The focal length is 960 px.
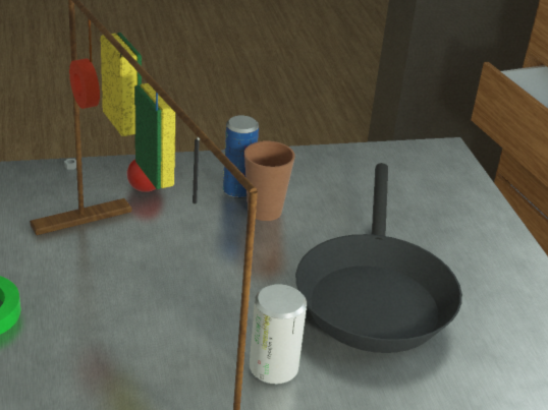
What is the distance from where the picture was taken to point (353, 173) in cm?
170.3

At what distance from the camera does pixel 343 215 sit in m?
1.594

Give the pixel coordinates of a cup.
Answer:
(269,177)

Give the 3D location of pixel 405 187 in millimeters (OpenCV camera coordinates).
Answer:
(230, -30, 1678)

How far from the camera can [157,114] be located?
1.129 meters

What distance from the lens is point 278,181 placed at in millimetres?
1513

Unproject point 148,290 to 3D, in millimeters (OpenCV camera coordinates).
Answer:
(-184, 125, 1396)

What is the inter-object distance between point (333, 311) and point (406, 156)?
1.579 ft

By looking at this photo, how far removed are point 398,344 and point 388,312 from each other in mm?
99

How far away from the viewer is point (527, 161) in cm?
214.2

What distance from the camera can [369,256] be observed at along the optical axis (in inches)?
58.15

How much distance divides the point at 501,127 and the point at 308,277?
0.966 meters

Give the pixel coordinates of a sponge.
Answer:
(119, 83)

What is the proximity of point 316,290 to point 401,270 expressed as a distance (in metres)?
0.144

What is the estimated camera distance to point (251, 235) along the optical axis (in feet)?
3.199

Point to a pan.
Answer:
[378,286]

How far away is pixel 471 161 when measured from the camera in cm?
176.8
